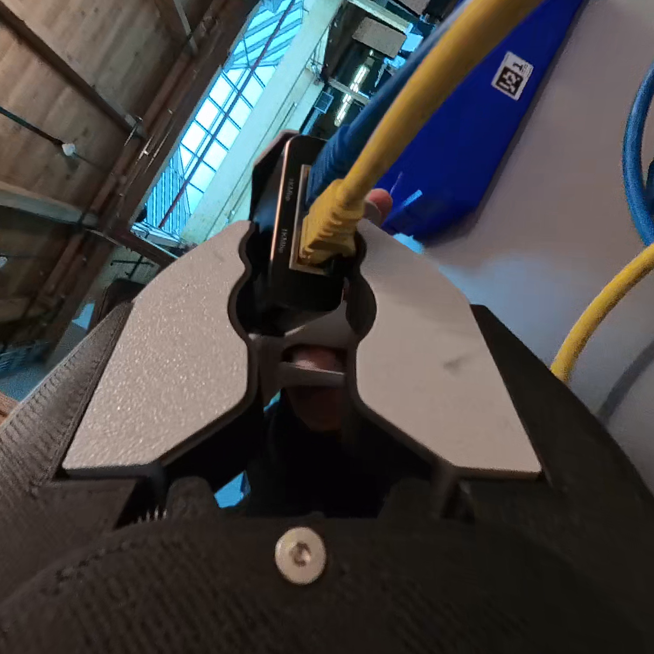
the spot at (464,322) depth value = 0.09 metres.
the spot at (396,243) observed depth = 0.11 metres.
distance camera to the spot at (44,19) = 2.90 metres.
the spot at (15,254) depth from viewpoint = 4.34 metres.
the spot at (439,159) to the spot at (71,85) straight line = 4.60 metres.
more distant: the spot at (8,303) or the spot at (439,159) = The spot at (8,303).
